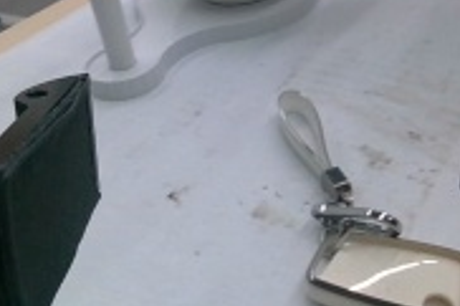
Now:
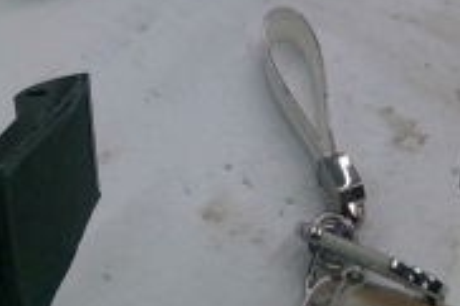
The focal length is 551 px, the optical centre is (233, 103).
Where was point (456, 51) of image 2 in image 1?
[407, 109]
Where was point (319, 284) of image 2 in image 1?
[327, 235]
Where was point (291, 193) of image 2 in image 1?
[308, 198]
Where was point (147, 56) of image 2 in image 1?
[203, 130]
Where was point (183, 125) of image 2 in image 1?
[232, 167]
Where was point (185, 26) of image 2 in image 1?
[226, 110]
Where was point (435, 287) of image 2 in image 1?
[394, 224]
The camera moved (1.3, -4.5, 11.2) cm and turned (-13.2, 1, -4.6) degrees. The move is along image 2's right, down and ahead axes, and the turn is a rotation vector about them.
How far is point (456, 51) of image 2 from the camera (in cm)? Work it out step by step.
Same point in image 1: (407, 109)
Lens distortion: small
Corrected for the turn = (407, 109) rotated by (13.2, -1, 4.6) degrees = (404, -5)
Shift in y = -5 - 51 = -56 px
Pixels from centre = -5 - 103 = -108 px
Depth = (focal length * move down - pixels from centre * move ahead) / shift = (551 * (-4.5) - (-108) * 11.2) / (-56) = (-2479.5 - (-1209.6)) / (-56) = -1269.9 / (-56) = 22.7 cm
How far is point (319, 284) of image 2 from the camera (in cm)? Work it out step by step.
Same point in image 1: (327, 235)
Lens distortion: small
Corrected for the turn = (327, 235) rotated by (13.2, -1, 4.6) degrees = (309, 112)
Shift in y = 112 - 284 = -172 px
Pixels from centre = 112 - 103 = 9 px
Depth = (focal length * move down - pixels from centre * move ahead) / shift = (551 * (-4.5) - 9 * 11.2) / (-172) = (-2479.5 - 100.8) / (-172) = -2580.3 / (-172) = 15.0 cm
